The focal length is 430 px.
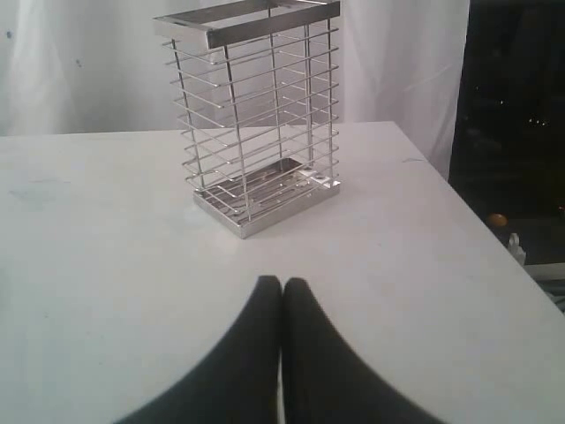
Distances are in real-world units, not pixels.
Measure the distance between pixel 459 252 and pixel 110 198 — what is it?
42.0cm

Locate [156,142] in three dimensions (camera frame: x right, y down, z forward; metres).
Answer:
(-0.207, -0.081, 0.725)

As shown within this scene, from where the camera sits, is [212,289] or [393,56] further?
[393,56]

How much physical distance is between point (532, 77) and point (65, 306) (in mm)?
1313

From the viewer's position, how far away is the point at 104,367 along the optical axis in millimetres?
329

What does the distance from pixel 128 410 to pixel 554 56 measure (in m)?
1.346

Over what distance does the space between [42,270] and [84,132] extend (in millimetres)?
474

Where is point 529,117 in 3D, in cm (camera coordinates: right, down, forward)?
(73.3, -22.0, 129.9)

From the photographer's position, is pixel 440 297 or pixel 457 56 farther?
pixel 457 56

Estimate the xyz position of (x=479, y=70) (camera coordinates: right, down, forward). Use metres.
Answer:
(0.567, -0.346, 1.255)

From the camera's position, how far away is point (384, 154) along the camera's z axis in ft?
2.106

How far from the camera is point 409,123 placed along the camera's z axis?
0.810m

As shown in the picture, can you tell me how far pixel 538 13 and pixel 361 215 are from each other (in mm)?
1009

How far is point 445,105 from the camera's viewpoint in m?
0.794

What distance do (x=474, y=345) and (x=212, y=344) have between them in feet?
0.655

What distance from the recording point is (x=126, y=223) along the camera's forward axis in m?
0.508

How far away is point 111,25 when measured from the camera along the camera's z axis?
76.0 cm

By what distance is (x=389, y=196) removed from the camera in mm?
531

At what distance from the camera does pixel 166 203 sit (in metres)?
0.543

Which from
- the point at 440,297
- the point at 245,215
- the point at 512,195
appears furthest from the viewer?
the point at 512,195

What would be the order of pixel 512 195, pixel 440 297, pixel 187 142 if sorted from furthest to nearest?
pixel 512 195 → pixel 187 142 → pixel 440 297

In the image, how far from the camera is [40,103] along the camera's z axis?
0.818 m

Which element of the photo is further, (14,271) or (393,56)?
(393,56)
